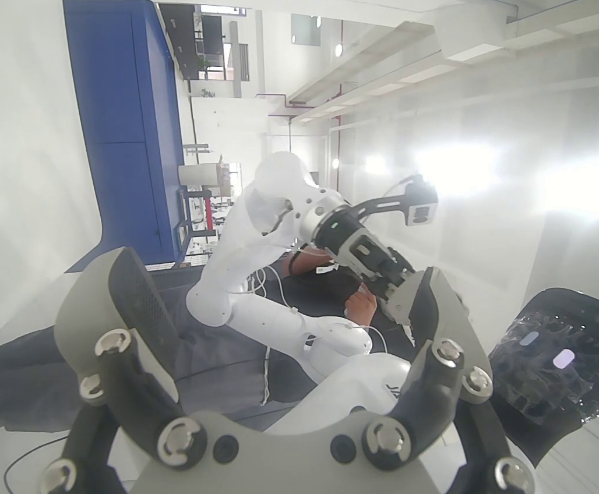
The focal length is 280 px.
What's the depth of the surface at [287, 101] in this frame?
Options: 23.6 ft | 15.7 ft

23.6 ft

How far off is the surface at [104, 466] from whoever took this picture (feet)?

0.2 ft.

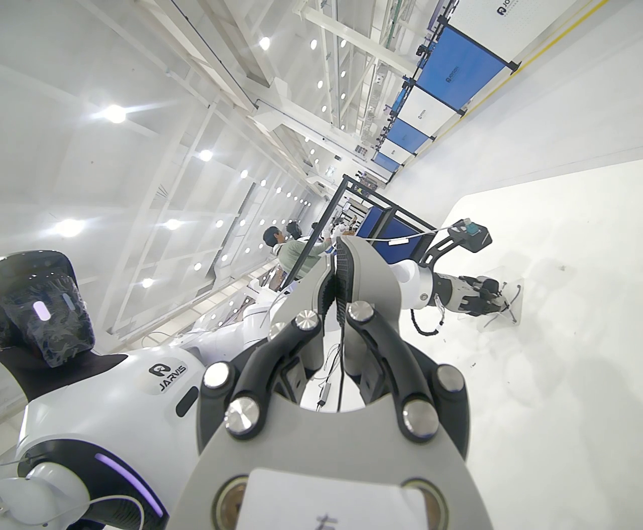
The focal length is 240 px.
What's the depth of the surface at [355, 129] in this frame?
Options: 11.4 ft | 39.1 ft | 21.2 ft

21.2 ft

How far off is the surface at [170, 50] from whoever took this picture?
Options: 8.7 ft | 17.8 ft

8.7 ft

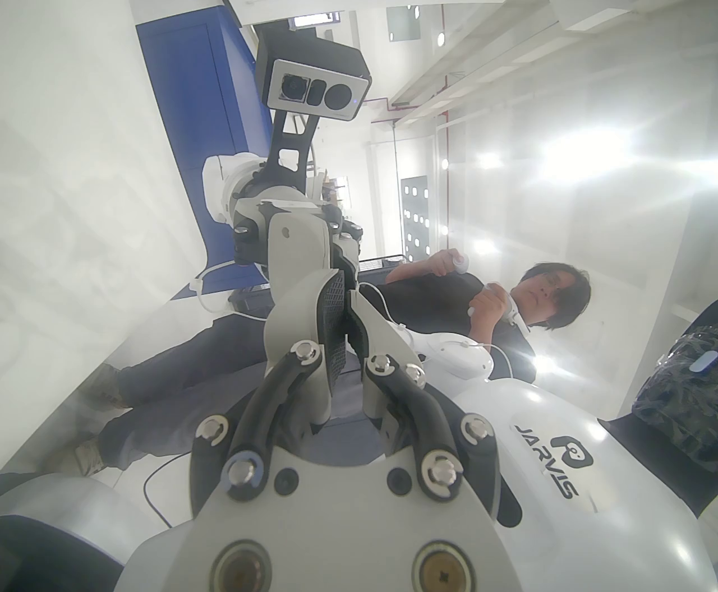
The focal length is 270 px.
What's the depth of the surface at [528, 181] in this frame?
Options: 4.1 ft | 9.8 ft | 6.3 ft | 15.1 ft

15.1 ft

How far off is the surface at [606, 310] from whoever took this picture?
Options: 12.7 ft | 5.9 ft | 59.5 ft | 27.5 ft

12.7 ft

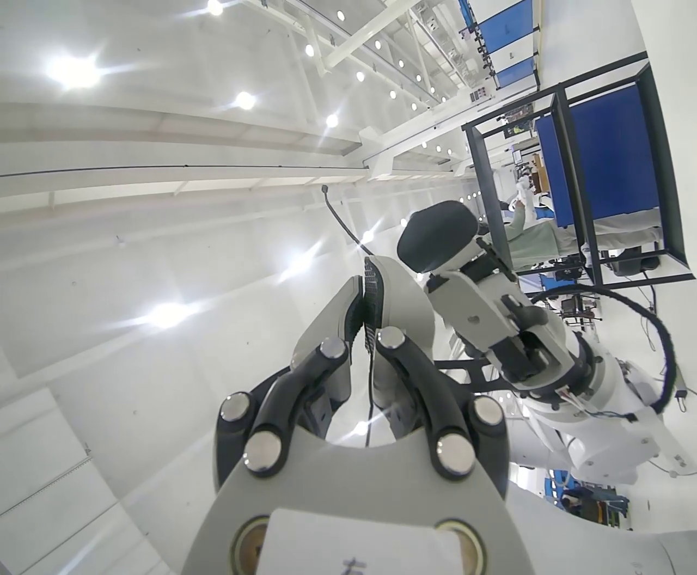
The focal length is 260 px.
What's the depth of the surface at [150, 409] in this frame?
Options: 4.6 ft | 9.5 ft | 19.6 ft

9.5 ft

How far off is the surface at [143, 291] from whoever took this picture?
Options: 9.6 ft | 18.9 ft | 4.9 ft

9.6 ft

